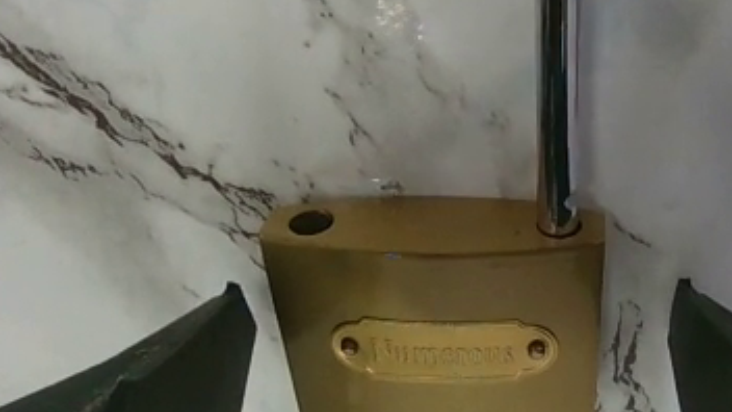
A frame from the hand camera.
Q: how far is the hand from the padlock at pixel [439, 317] at the finger tips
A. 4.7 centimeters
B. 1.2 centimeters
C. 9.3 centimeters
D. 2.4 centimeters
A: B
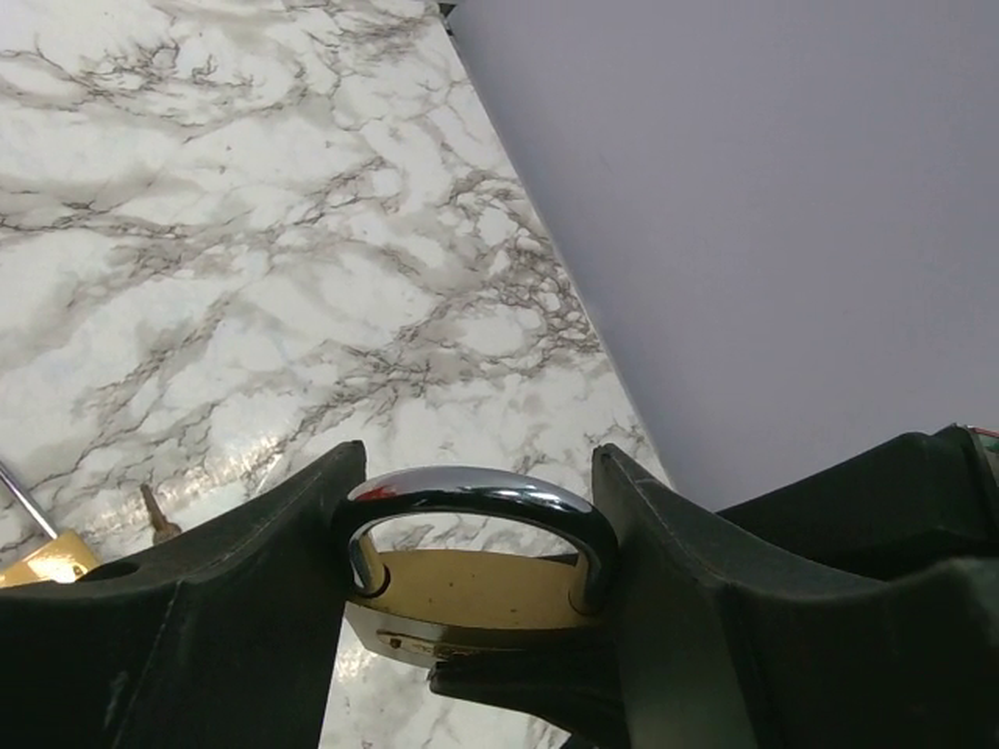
Q: how far is the hand from the brass padlock at pixel [425, 607] at the finger tips
A. 2.0 centimeters
B. 3.7 centimeters
C. 6.9 centimeters
D. 13.0 centimeters
A: B
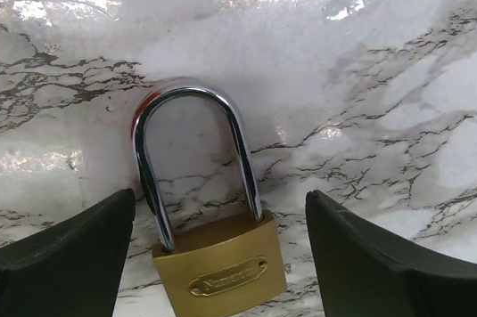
Q: how far is the hand from the shackle at pixel [179, 87] at the finger tips
A. 2.9 centimeters
B. 4.9 centimeters
A: B
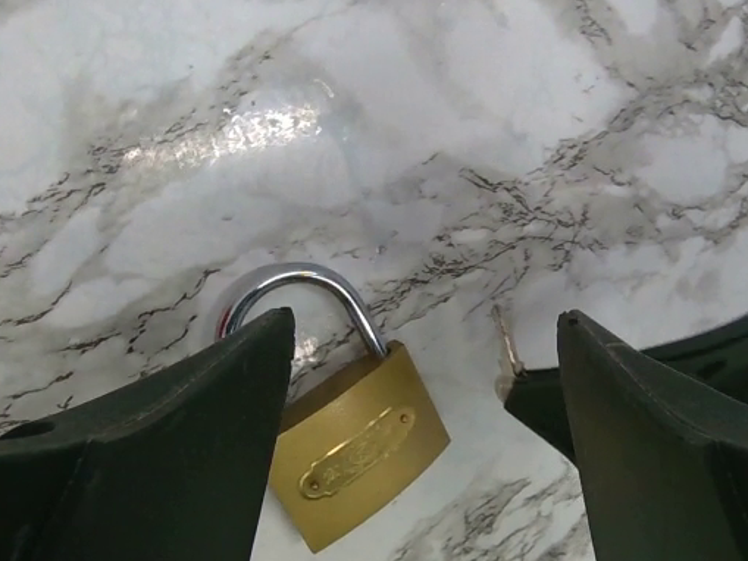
Q: how far is the hand from the brass padlock at pixel [359, 438] at the finger tips
A. 8.2 centimeters
B. 68.5 centimeters
C. 33.8 centimeters
D. 16.7 centimeters
A: A
